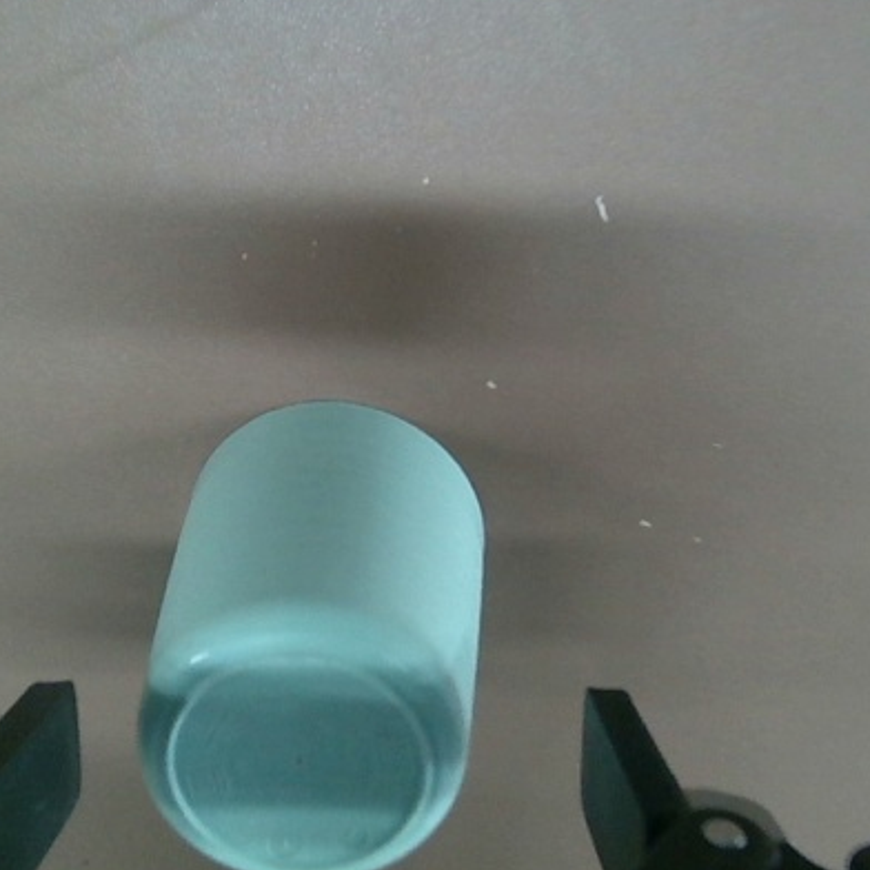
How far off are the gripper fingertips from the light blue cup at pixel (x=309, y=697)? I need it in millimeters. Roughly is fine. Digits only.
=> 33
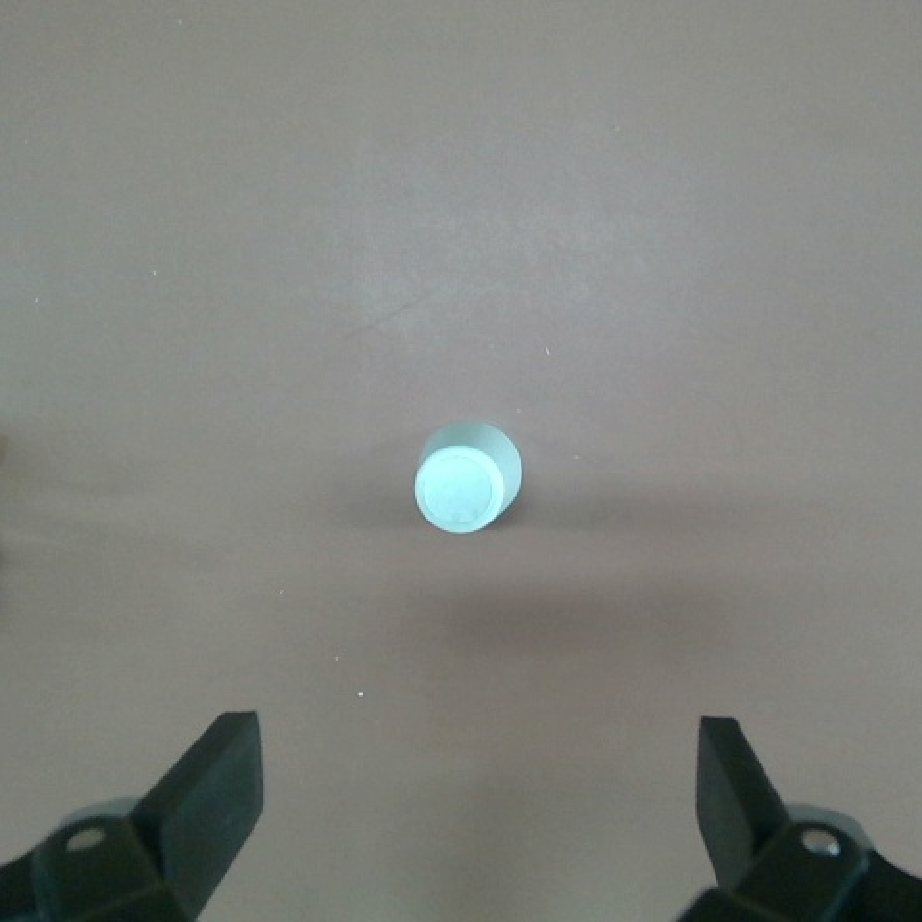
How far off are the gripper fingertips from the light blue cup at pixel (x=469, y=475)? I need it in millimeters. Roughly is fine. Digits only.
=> 305
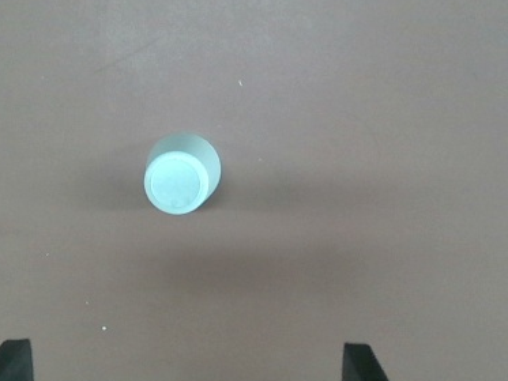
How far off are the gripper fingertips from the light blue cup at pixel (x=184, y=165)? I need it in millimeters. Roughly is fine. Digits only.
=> 296
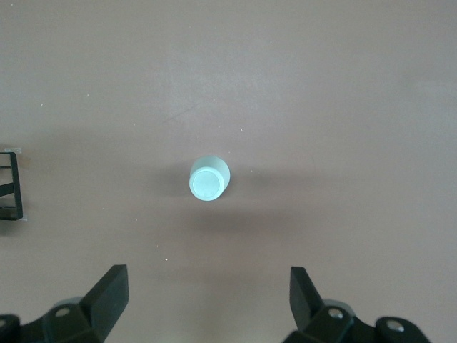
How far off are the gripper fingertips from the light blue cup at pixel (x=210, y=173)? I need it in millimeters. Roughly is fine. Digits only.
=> 284
